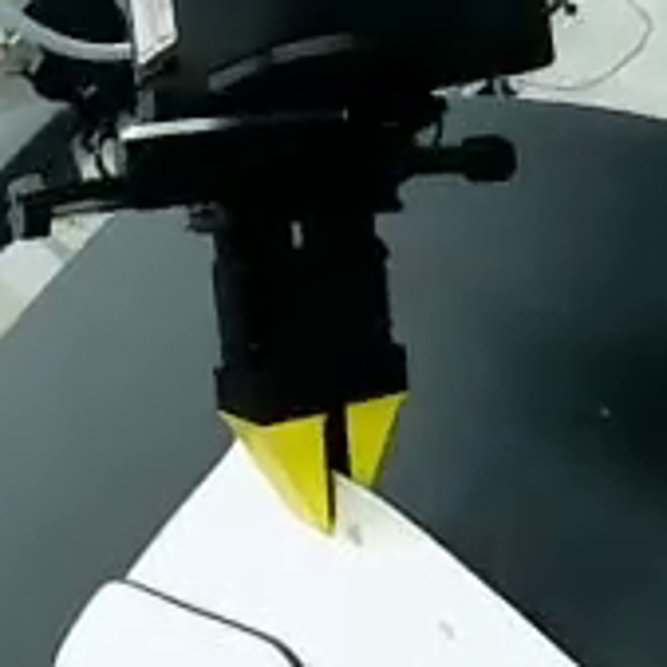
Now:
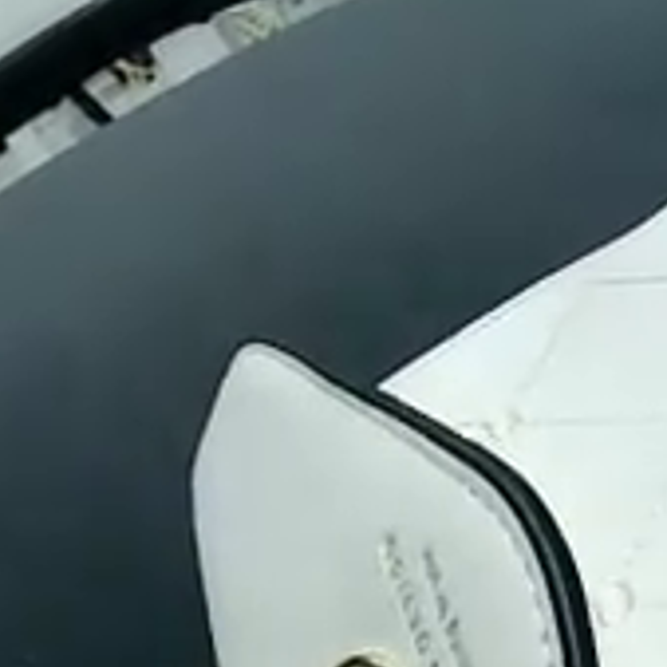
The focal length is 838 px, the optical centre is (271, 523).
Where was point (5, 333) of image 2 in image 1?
out of view
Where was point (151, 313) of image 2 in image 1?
[13, 569]
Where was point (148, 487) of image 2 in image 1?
out of view
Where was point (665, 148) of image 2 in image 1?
hidden
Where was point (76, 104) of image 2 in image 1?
out of view
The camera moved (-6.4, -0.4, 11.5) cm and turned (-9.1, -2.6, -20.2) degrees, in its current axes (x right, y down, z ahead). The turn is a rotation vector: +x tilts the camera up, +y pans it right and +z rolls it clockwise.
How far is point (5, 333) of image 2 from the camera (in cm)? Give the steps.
In image 1: out of view, so can't triangulate
Depth ≈ 41.6 cm
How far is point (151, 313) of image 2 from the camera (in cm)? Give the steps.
In image 1: (13, 569)
Lens distortion: too large to triangulate
Depth ≈ 35.4 cm
